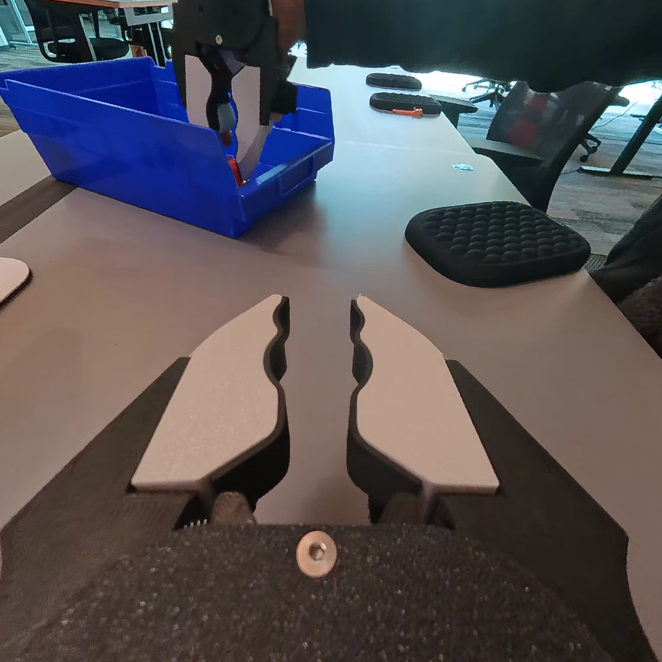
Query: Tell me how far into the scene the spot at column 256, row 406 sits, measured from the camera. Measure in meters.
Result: approximately 0.078m
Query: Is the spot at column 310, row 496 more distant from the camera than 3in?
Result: yep
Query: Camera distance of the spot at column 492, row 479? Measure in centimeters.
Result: approximately 6.5cm
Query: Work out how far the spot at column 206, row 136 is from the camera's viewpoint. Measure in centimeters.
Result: approximately 25.5cm
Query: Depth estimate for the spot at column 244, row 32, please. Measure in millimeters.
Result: approximately 251mm
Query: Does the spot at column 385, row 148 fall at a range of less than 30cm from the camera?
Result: nope
